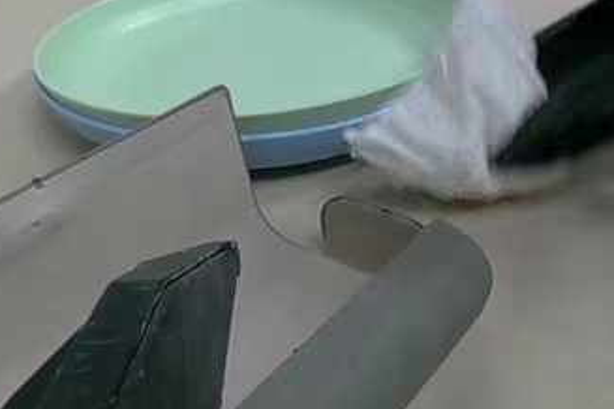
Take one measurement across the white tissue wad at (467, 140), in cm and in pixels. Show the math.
Actual size ≈ 6.0 cm
Endpoints: (427, 190), (536, 59)
Size in the image = √((536 - 427)² + (190 - 59)²) = 170 px
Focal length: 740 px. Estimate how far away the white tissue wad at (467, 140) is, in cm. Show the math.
Distance = focal length · actual size / size in the image = 740 · 6.0 / 170 = 26.1 cm
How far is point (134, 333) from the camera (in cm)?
7.1
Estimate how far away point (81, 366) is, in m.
0.067
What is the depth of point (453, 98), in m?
0.250
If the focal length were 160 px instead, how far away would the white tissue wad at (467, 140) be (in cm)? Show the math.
Distance = focal length · actual size / size in the image = 160 · 6.0 / 170 = 5.6 cm
